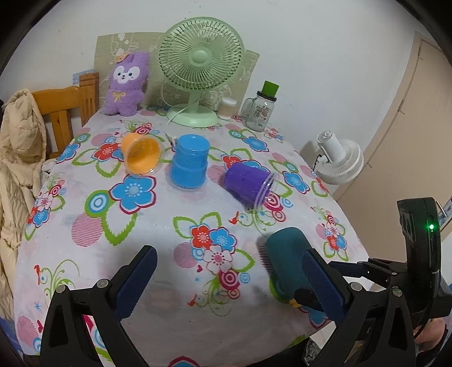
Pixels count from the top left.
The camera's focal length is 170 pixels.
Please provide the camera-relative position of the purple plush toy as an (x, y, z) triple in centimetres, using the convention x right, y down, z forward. (-31.1, -30.8, 39.1)
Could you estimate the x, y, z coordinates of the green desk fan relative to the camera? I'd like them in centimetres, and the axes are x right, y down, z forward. (-5.9, -33.2, 29.0)
